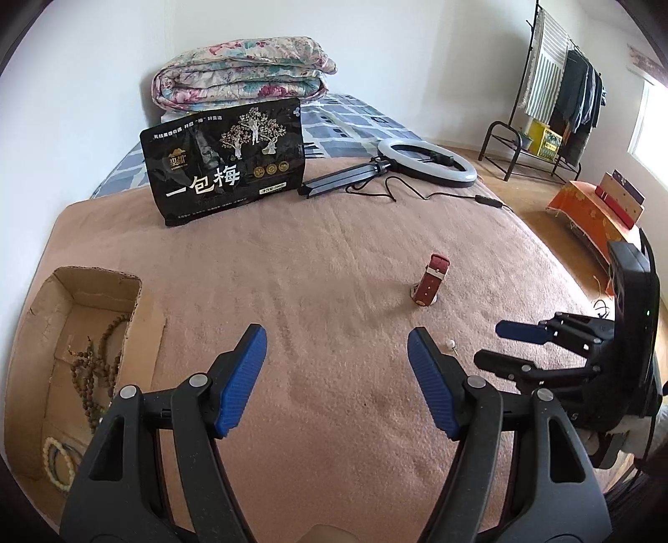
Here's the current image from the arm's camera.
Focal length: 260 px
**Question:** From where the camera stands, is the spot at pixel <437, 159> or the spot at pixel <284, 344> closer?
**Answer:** spot at pixel <284, 344>

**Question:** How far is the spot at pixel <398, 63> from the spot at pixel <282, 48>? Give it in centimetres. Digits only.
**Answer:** 92.6

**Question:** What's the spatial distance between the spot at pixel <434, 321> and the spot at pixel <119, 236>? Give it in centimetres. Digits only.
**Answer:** 45.5

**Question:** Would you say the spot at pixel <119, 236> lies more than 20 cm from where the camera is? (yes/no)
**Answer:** yes

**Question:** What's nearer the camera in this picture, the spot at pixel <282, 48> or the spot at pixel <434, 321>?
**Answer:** spot at pixel <434, 321>

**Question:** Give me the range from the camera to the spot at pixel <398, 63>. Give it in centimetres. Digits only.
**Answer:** 123.4

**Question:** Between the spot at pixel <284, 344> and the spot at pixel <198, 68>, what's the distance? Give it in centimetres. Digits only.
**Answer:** 101.0

